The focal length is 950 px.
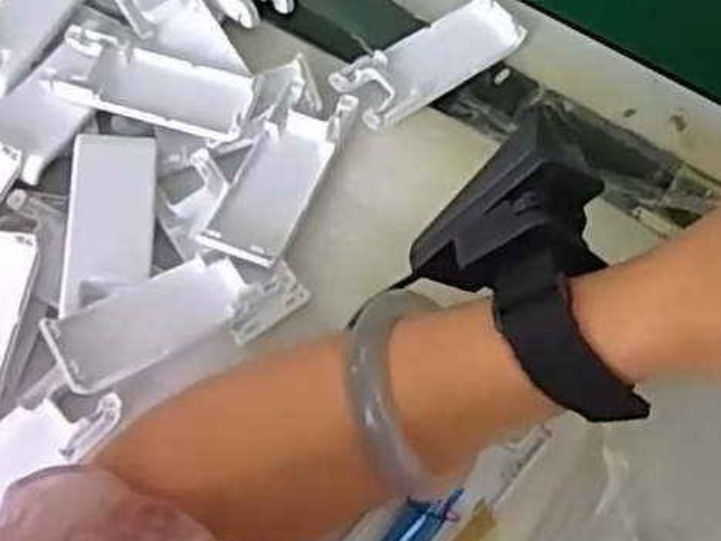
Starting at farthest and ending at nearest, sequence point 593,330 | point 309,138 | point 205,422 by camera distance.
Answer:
point 309,138 > point 205,422 > point 593,330

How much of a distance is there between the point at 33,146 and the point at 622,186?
0.291 metres

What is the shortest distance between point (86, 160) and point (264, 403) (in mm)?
148

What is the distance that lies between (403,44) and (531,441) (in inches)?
8.62

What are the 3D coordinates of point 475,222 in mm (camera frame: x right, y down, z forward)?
(39, -16, 314)

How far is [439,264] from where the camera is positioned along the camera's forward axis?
1.071 ft

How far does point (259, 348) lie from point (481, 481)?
0.115m

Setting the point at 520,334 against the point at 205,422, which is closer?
the point at 520,334

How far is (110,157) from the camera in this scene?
1.547 feet

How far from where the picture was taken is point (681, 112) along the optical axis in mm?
478

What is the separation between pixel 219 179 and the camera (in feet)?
1.580

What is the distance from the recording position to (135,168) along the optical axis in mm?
473

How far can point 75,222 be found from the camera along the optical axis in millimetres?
460

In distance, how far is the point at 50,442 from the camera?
1.447 ft

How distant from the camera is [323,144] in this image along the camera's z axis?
0.474 meters

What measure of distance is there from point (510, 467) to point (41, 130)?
27.4 centimetres

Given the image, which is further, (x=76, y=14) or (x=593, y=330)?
(x=76, y=14)

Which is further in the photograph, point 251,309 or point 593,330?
point 251,309

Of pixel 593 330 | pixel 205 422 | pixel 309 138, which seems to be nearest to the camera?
pixel 593 330

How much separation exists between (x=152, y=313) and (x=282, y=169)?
9.1cm

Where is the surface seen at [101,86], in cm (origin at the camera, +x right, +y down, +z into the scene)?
(-12.9, -9.3, 48.1)

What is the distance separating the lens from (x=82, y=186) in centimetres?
46.6

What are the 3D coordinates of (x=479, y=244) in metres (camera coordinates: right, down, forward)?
(0.040, -0.009, 0.311)
